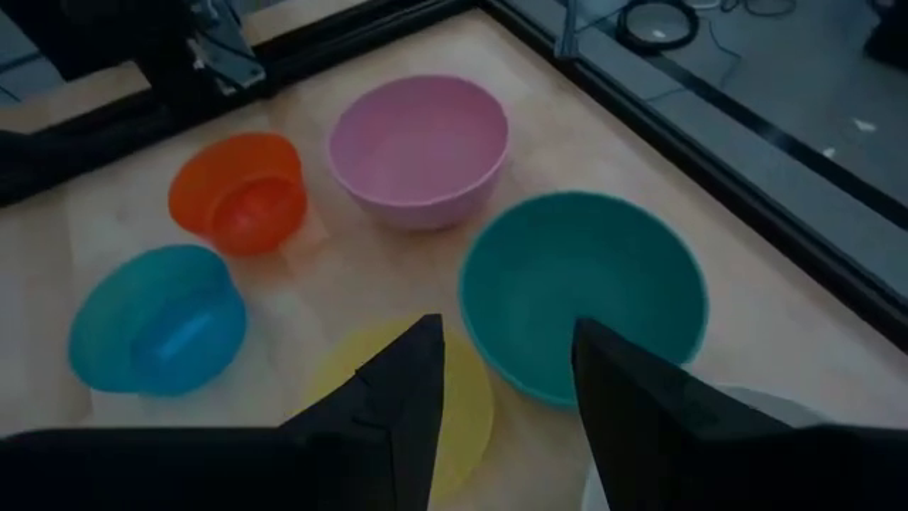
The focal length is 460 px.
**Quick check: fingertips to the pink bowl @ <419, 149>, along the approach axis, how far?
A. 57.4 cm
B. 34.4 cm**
B

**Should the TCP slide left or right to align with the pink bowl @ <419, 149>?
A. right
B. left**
B

